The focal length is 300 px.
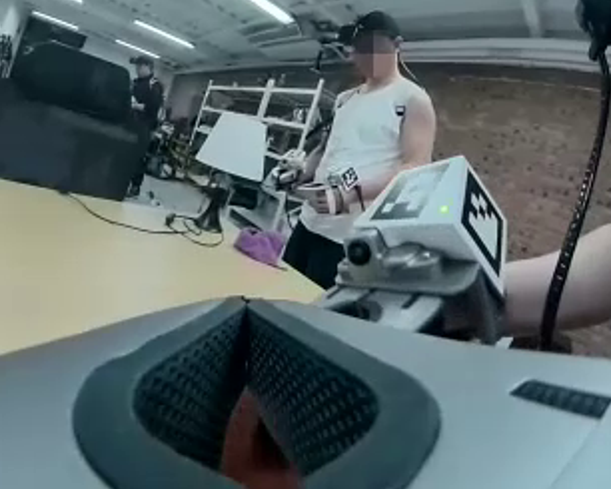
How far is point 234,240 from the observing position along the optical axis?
2.960ft

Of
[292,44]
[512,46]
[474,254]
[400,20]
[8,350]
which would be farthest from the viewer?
[292,44]

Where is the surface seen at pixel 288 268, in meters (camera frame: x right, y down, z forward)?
(-0.046, 0.068, 0.867)

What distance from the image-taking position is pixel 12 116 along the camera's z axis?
0.519 m

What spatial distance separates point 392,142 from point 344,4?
9.482 ft

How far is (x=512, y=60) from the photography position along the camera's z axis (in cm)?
219.6

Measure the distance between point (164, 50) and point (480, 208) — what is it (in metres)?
5.760

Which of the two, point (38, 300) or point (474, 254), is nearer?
point (474, 254)

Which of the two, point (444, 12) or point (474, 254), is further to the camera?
point (444, 12)

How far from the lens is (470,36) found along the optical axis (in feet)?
8.544

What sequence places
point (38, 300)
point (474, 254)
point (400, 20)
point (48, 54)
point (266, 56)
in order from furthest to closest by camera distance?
point (266, 56) > point (400, 20) > point (48, 54) > point (38, 300) > point (474, 254)

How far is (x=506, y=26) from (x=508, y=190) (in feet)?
5.071

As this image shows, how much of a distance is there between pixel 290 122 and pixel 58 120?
308.6 cm

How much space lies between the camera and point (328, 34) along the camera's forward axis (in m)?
3.303

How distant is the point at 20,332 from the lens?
26.3 centimetres

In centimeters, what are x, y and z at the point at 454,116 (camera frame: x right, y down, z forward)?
(154.6, -118.7, 278.3)

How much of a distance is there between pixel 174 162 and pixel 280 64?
228.1 centimetres

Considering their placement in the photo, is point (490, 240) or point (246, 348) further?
point (490, 240)

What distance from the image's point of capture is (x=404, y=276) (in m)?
0.183

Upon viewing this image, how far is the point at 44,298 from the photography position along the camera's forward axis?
32.9 centimetres

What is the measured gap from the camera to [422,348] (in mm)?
89

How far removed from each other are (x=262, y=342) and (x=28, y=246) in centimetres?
52.5

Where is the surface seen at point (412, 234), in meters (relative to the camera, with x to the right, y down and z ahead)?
(0.063, -0.004, 0.180)
